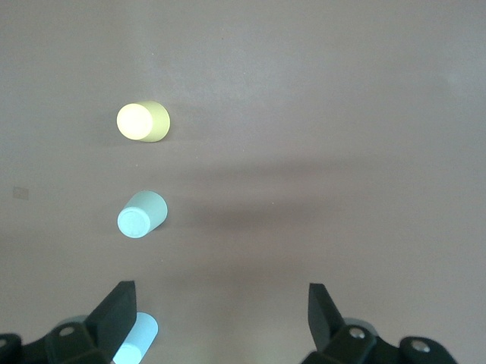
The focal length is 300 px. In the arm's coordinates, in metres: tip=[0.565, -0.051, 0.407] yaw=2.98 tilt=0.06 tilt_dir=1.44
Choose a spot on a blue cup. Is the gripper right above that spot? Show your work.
Blue cup: at (144, 212)
Going straight down, the gripper lands at: (236, 176)
Offset right in the picture ≈ -0.155 m
Offset up in the picture ≈ -0.049 m
Picture right, in the arm's axes = (cos(yaw), sin(yaw)) = (cos(2.98), sin(2.98)) = (-0.987, 0.161)
Picture up, in the arm's axes = (-sin(yaw), cos(yaw)) = (-0.161, -0.987)
Move = offset right × picture right + offset up × picture up = -0.155 × (-0.987, 0.161) + (-0.049) × (-0.161, -0.987) = (0.161, 0.023) m
New position = tip + move = (0.565, -0.051) + (0.161, 0.023) = (0.726, -0.028) m
Distance to move = √(0.161² + 0.023²) = 0.163 m
Lined up (within 0.02 m)? 0.163 ≥ 0.02, so no
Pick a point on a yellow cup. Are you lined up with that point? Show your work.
Yellow cup: at (144, 120)
Going straight down, the gripper lands at: (236, 176)
Offset right in the picture ≈ -0.142 m
Offset up in the picture ≈ 0.102 m
Picture right, in the arm's axes = (cos(yaw), sin(yaw)) = (cos(2.98), sin(2.98)) = (-0.987, 0.161)
Picture up, in the arm's axes = (-sin(yaw), cos(yaw)) = (-0.161, -0.987)
Move = offset right × picture right + offset up × picture up = -0.142 × (-0.987, 0.161) + 0.102 × (-0.161, -0.987) = (0.124, -0.124) m
New position = tip + move = (0.565, -0.051) + (0.124, -0.124) = (0.689, -0.175) m
Distance to move = √(0.124² + (-0.124)²) = 0.175 m
Lined up (within 0.02 m)? 0.175 ≥ 0.02, so no
